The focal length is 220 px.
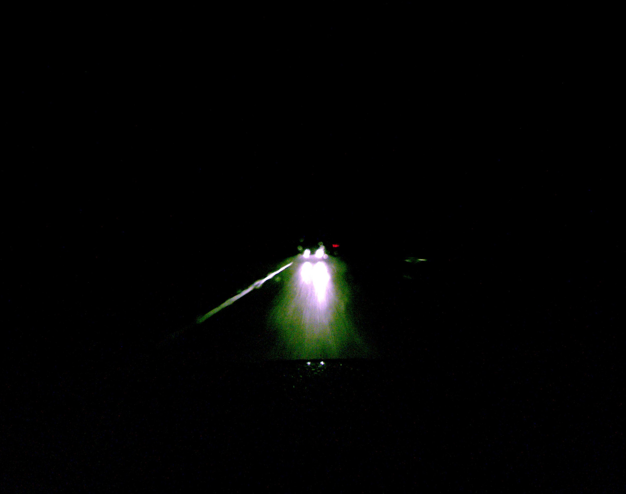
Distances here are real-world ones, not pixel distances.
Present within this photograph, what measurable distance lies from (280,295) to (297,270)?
797 centimetres

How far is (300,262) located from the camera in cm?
2423

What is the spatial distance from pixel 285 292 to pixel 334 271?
695 centimetres

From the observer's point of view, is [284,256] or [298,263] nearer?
[298,263]

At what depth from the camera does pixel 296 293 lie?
808cm

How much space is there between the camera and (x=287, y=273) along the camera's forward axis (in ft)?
46.8

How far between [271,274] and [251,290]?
15.2ft

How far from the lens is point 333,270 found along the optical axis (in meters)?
15.2

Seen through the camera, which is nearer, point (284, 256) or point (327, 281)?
point (327, 281)

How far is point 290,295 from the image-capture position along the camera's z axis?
25.5 feet

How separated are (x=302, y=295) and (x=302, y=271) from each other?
24.4 ft

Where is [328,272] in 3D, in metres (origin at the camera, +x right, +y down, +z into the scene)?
(0.86, 1.46, 13.64)

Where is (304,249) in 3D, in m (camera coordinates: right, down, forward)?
(-2.48, -0.11, 56.22)

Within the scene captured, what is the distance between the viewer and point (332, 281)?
33.7 ft

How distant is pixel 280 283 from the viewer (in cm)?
1062

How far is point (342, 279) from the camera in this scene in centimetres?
1077

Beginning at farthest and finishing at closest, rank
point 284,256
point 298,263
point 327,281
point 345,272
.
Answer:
point 284,256
point 298,263
point 345,272
point 327,281

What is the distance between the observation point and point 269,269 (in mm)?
17190

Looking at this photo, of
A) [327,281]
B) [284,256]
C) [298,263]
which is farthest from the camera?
[284,256]

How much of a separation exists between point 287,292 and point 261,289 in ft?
4.40

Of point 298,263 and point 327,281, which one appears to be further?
point 298,263

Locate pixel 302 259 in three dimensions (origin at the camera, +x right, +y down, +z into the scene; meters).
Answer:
(-1.61, 1.33, 29.11)

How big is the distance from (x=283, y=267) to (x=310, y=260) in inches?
326
